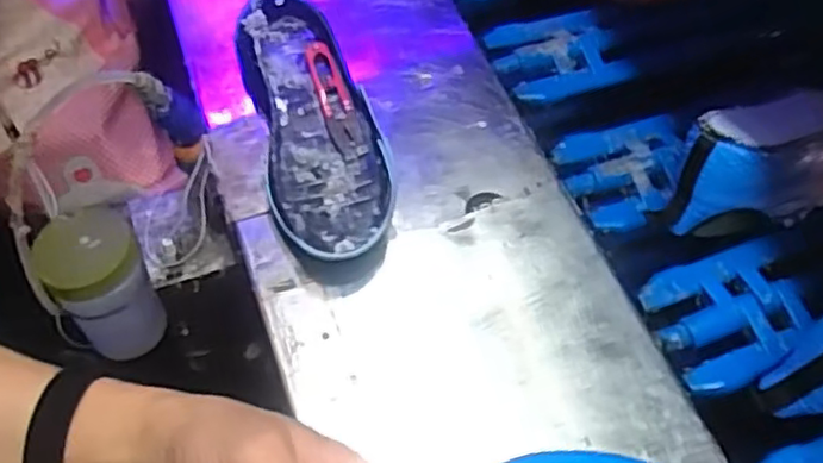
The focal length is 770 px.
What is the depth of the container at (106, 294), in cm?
61.5
